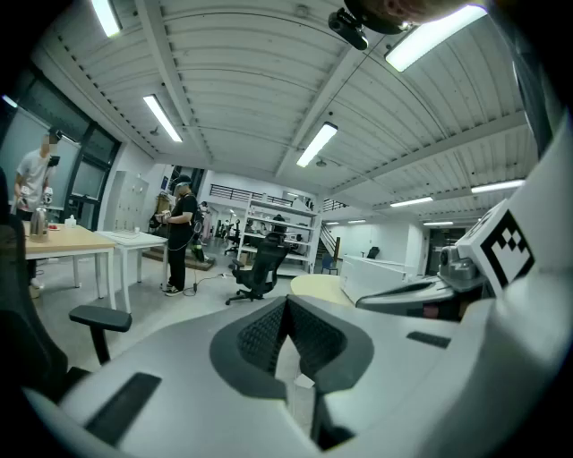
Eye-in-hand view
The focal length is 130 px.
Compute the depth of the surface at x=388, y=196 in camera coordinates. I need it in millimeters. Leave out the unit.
3774
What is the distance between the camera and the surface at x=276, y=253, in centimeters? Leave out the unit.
169.2
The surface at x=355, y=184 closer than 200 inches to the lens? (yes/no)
yes
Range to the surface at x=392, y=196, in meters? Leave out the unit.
3.676
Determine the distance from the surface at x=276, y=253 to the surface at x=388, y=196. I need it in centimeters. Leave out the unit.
429.2
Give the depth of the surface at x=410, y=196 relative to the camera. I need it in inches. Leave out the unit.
130.9
